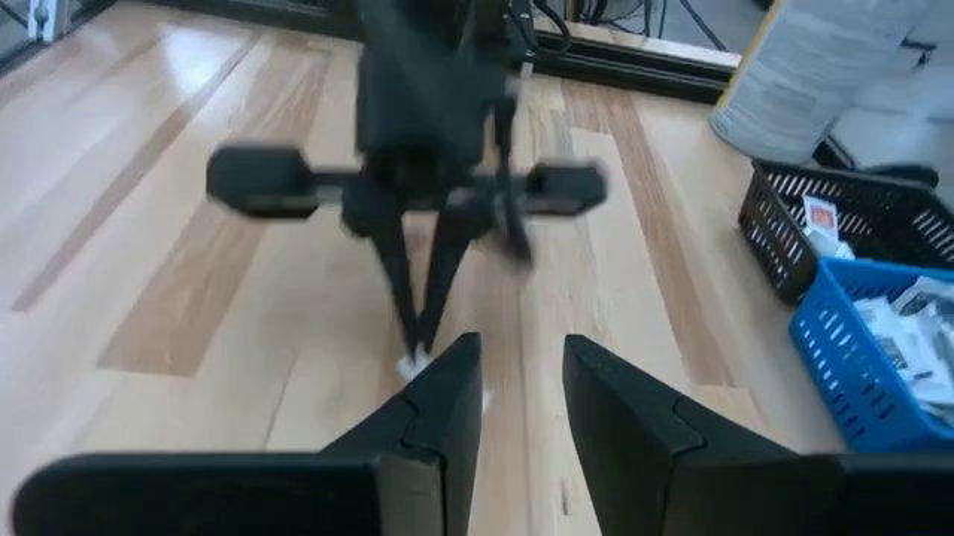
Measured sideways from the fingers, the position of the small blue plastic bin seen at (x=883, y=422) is 19.4 cm right.
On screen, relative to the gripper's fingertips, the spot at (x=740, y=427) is lower.
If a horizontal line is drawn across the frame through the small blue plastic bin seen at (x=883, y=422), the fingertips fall above it.
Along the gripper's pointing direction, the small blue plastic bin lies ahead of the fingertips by 10.3 cm.
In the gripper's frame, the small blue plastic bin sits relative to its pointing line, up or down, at 10.1 cm down.
